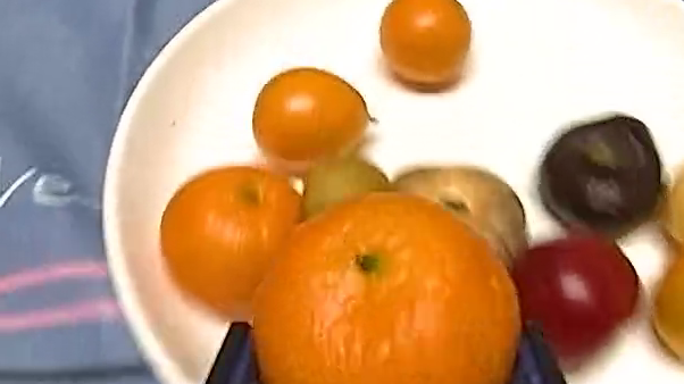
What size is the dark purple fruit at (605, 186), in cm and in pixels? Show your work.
Physical size ~ 4.1 cm
Edges: (577, 125), (626, 233)
Size in the image = sqrt((626 - 577)**2 + (233 - 125)**2) = 119 px
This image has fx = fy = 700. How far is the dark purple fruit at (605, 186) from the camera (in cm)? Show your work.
Distance from the camera = focal length * physical size / size in the image = 700 * 4.1 / 119 = 24.1 cm
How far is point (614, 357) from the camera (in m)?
0.203
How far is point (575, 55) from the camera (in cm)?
29.3
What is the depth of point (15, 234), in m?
0.218
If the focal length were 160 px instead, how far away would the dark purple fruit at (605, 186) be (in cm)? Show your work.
Distance from the camera = focal length * physical size / size in the image = 160 * 4.1 / 119 = 5.5 cm
